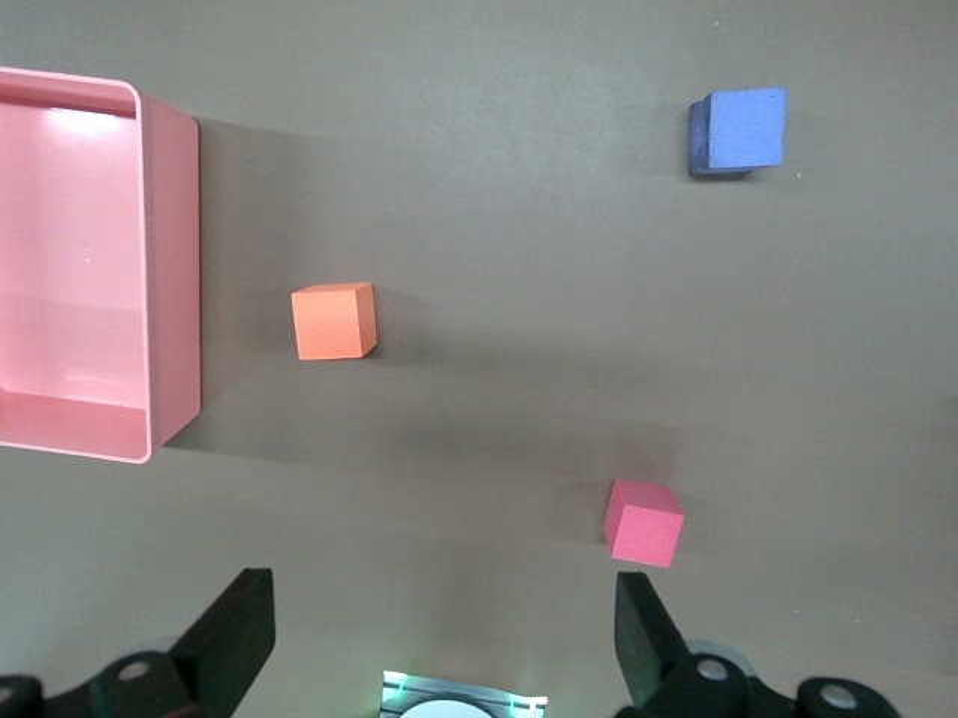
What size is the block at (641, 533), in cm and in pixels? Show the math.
Real span ≈ 7.8 cm
Opposite edges: (636, 562), (651, 484)
Span in the image = √((651 − 636)² + (562 − 484)²) = 79 px
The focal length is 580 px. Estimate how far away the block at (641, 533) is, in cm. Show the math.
Distance from the camera = focal length × real span / span in the image = 580 × 7.8 / 79 = 57.3 cm
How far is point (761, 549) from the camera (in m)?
0.616
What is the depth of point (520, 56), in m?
0.513
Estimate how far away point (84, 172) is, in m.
0.555
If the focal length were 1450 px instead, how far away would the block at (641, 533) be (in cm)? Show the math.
Distance from the camera = focal length × real span / span in the image = 1450 × 7.8 / 79 = 143.2 cm
